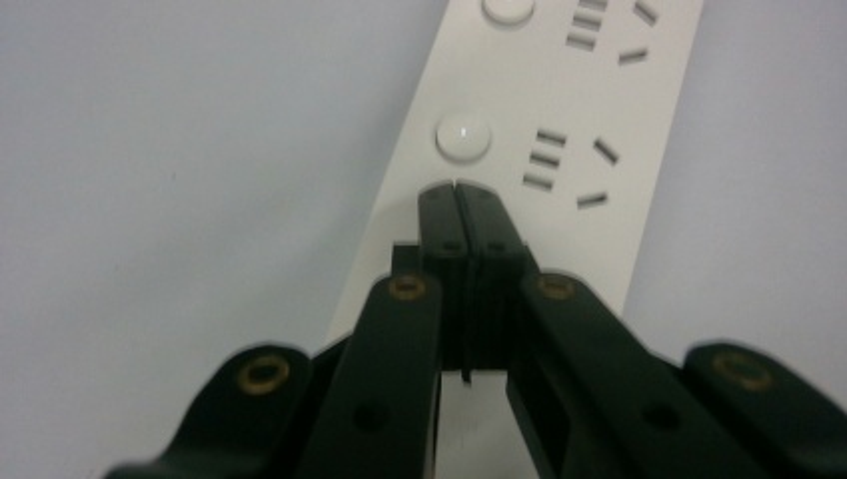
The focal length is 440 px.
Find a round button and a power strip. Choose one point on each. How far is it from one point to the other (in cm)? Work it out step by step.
Round button: at (462, 134), depth ≈ 12.1 cm
Power strip: at (540, 118), depth ≈ 12.1 cm
Offset across the image ≈ 2.2 cm
Depth offset = 12.1 - 12.1 = 0.0 cm
Straight-line distance = √(offset across the image² + depth offset²) = √(2.2² + 0.0²) = 2.2 cm
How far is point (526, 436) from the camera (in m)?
0.075
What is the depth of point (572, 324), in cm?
6.6
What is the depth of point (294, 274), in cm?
15.0
